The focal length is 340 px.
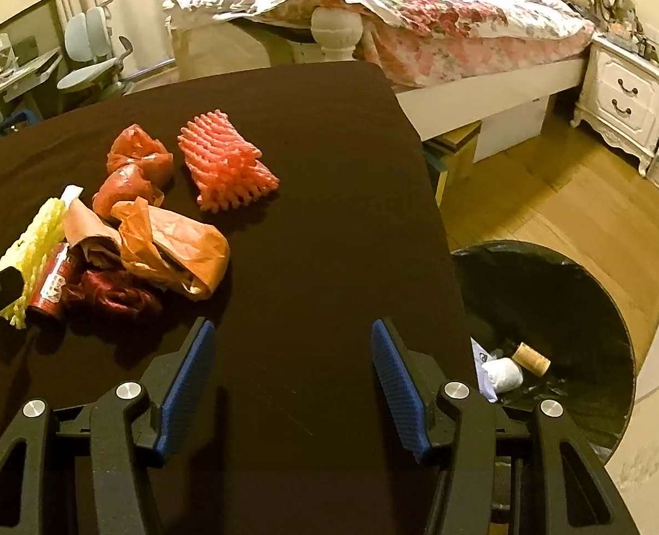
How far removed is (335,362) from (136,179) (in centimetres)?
16.0

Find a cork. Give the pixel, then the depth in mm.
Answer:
(533, 357), 340 mm

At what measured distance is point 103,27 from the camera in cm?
140.8

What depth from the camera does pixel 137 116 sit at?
0.309 meters

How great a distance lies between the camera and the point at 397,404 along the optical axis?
0.305ft

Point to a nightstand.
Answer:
[624,100]

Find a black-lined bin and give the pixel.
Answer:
(585, 282)

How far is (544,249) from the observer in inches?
12.59

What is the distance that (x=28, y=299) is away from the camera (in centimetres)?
14.3

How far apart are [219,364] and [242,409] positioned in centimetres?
2.3

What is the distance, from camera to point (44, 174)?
254mm

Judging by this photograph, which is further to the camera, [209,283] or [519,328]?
[519,328]

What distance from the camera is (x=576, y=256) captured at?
0.888 metres

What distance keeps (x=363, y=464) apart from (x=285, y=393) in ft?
0.137

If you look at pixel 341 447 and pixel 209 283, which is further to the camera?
pixel 209 283

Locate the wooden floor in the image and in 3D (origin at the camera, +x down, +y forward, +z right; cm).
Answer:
(569, 183), at (-31.6, 110.8, 99.7)

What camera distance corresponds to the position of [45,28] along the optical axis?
52.97 inches

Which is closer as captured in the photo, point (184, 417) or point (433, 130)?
point (184, 417)

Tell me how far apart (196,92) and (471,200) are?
0.957 m

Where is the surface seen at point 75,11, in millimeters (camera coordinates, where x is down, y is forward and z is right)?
(-1830, 1377, -1791)

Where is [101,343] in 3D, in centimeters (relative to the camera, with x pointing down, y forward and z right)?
(4.2, 14.1, -11.4)

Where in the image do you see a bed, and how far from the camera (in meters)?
(431, 12), 0.551 meters
